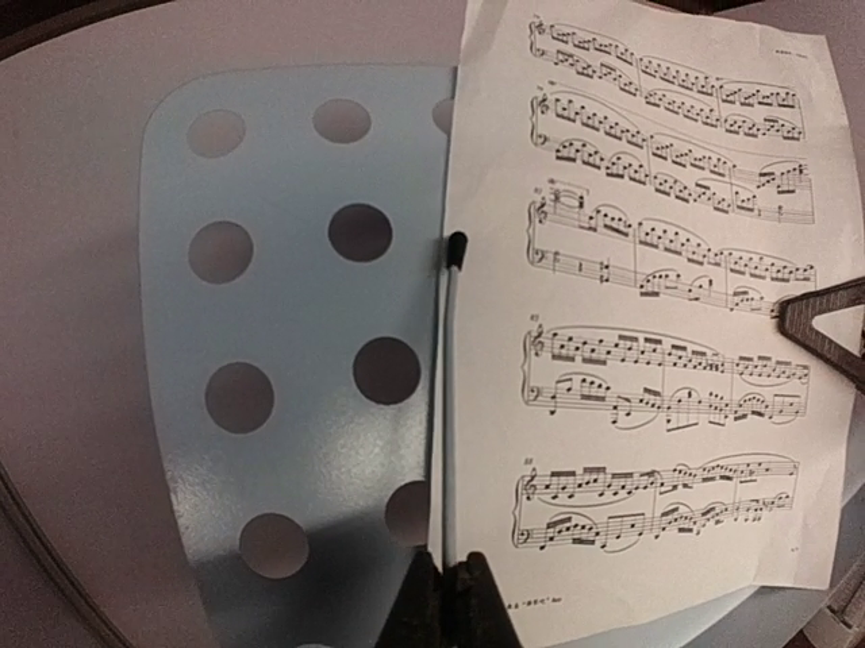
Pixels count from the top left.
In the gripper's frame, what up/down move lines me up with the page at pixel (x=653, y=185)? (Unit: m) Move 0.075m up.
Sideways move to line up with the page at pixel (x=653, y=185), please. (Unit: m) Something like 0.085m to the right.
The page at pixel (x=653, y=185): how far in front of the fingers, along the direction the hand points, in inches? I'd say 4.7in.
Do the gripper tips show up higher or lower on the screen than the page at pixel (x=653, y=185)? The gripper tips are lower in the photo.
